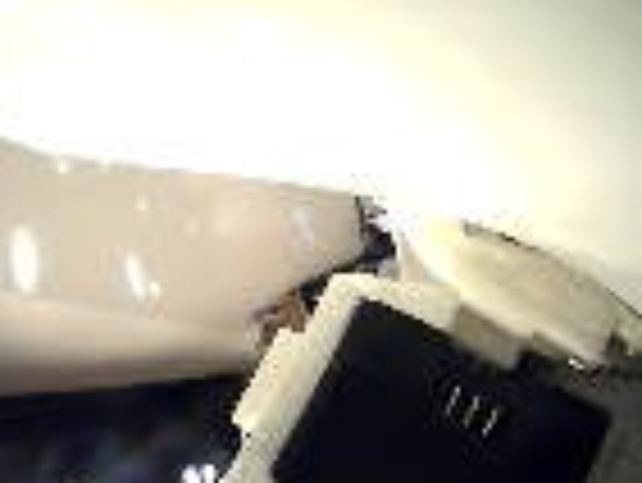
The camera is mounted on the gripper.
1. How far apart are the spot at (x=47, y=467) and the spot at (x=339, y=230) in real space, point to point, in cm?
~339.0 cm
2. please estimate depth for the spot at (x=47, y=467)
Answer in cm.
~208.7 cm
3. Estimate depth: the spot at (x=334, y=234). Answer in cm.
~170.7 cm
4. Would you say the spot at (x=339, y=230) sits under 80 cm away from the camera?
no
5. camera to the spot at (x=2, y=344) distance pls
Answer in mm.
~1640 mm
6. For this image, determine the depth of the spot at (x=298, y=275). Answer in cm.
~194.9 cm
